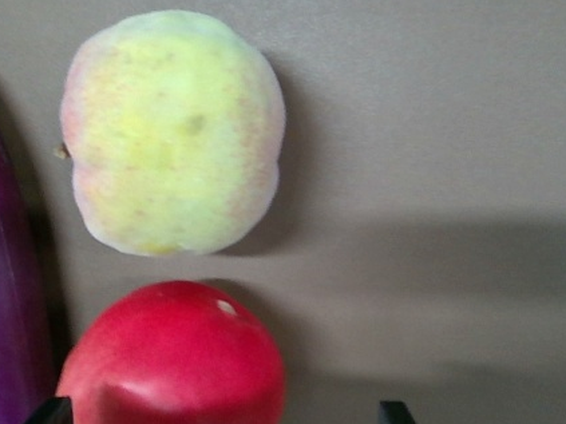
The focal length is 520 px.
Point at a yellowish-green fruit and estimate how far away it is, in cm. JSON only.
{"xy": [173, 107], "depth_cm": 14.0}
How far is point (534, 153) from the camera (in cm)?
18.4
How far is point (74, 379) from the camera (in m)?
0.165
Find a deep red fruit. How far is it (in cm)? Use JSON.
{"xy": [173, 379], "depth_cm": 15.6}
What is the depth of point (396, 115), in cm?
19.3
